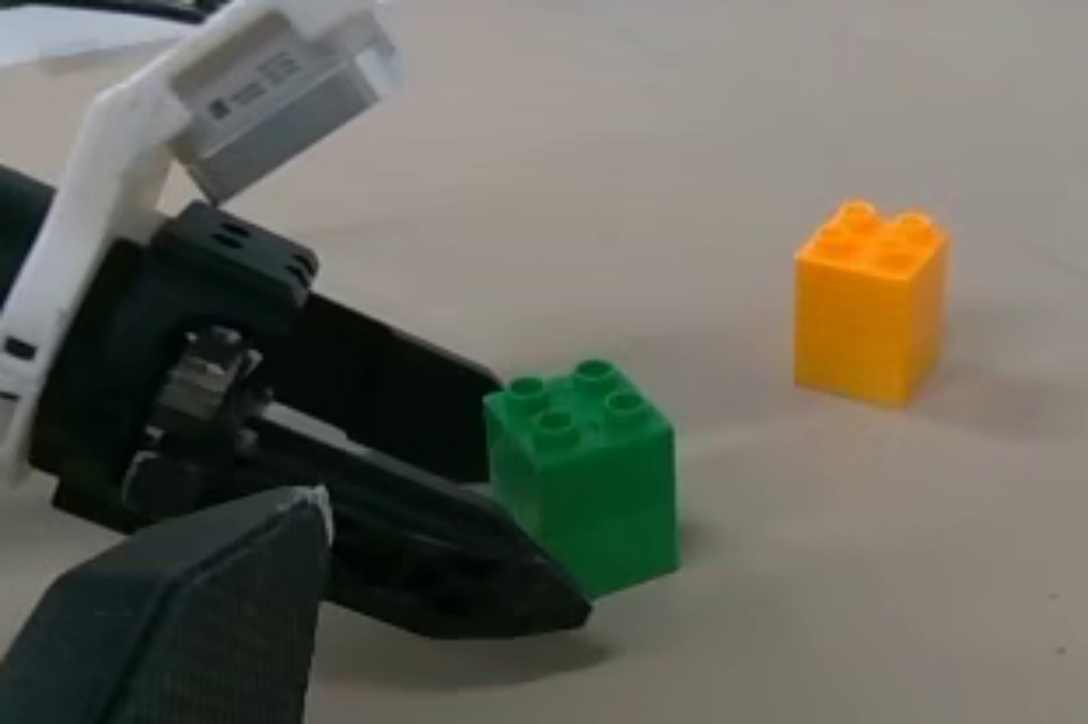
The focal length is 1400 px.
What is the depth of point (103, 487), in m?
0.246
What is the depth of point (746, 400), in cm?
34.9
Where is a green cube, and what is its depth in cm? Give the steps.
Location: (578, 442)
Edges: (560, 376), (618, 585)
Apparent size = sqrt((618 - 560)^2 + (585 - 376)^2) = 217 px
Physical size: about 4.4 cm
Depth = focal length * physical size / apparent size = 1400 * 4.4 / 217 = 28.4 cm
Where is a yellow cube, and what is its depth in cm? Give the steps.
Location: (872, 271)
Edges: (863, 395), (874, 210)
Apparent size = sqrt((874 - 863)^2 + (395 - 210)^2) = 185 px
Physical size: about 4.5 cm
Depth = focal length * physical size / apparent size = 1400 * 4.5 / 185 = 34.1 cm
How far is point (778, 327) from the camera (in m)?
0.381
